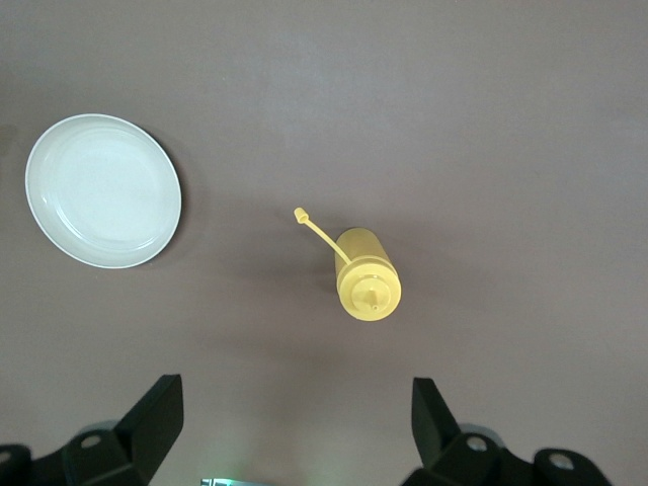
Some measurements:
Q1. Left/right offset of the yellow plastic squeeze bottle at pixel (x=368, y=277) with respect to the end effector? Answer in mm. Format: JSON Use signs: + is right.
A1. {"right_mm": 53}

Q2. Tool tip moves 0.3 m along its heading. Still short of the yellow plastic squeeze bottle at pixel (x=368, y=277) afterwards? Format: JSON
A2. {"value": false}

